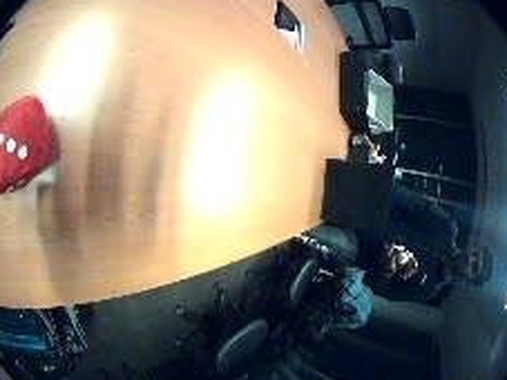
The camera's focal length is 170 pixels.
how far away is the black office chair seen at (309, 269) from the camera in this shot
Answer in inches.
64.1 inches
